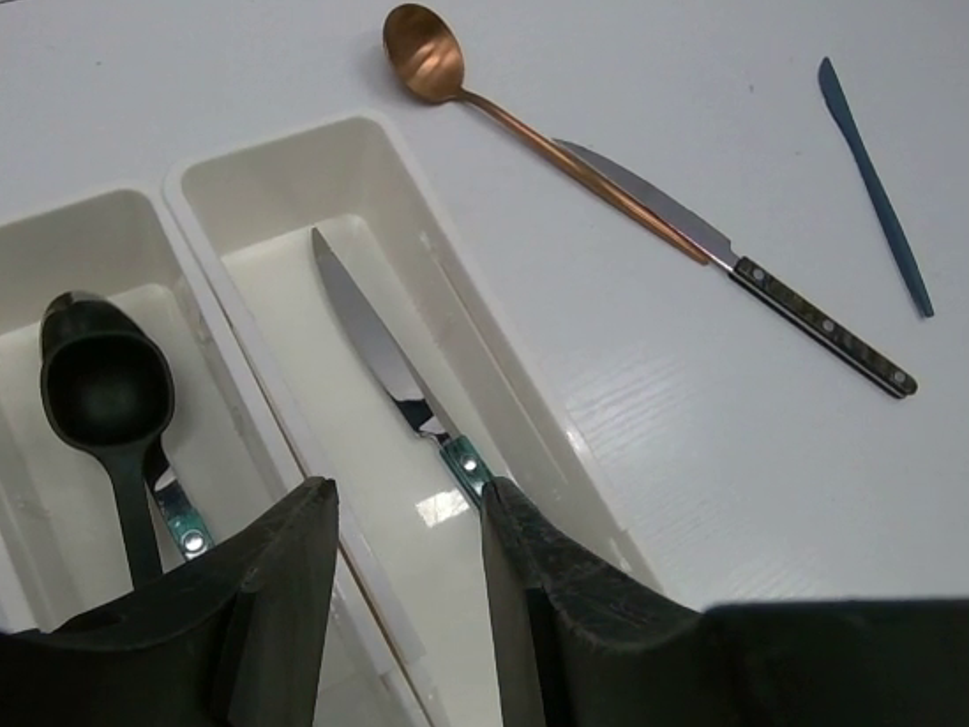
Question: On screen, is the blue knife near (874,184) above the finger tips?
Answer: yes

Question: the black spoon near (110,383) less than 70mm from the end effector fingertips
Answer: no

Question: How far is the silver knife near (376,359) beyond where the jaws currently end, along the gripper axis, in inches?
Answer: 5.1in

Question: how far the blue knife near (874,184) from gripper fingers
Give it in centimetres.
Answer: 40.5cm

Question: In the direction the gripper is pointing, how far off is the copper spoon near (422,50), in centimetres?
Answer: 28.4cm

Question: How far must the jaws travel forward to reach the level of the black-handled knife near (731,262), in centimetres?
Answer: 21.3cm

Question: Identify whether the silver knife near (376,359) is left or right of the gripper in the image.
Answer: left

